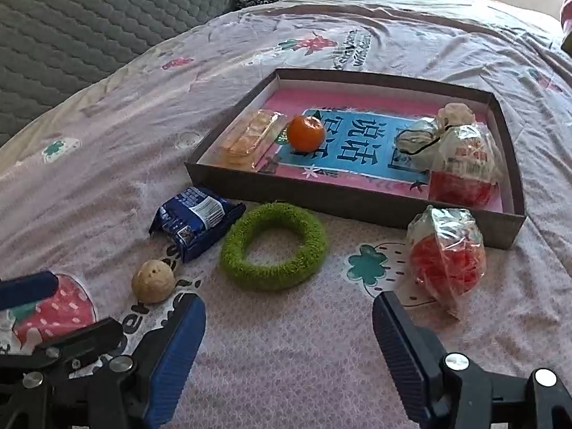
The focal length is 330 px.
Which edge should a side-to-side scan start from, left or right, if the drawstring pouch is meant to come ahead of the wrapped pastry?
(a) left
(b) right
(b)
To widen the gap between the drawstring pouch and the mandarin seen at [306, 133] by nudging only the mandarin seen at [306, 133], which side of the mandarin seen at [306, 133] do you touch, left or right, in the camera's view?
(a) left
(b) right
(b)
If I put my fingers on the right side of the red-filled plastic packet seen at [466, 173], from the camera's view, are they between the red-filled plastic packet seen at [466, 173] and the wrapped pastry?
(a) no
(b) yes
(a)
